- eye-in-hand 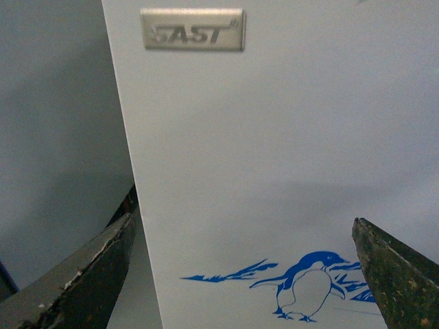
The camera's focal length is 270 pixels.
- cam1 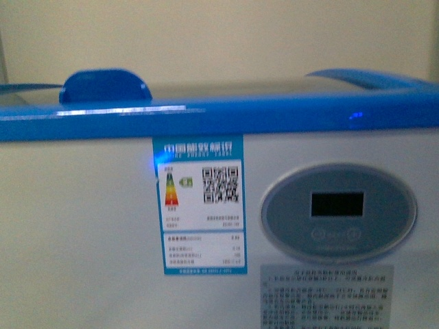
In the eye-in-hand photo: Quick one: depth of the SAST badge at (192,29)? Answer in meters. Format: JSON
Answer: {"answer_m": 0.177}
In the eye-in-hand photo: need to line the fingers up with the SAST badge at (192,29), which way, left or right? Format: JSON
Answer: {"answer": "left"}
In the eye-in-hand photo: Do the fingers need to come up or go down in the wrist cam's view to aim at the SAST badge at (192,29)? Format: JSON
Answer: {"answer": "up"}
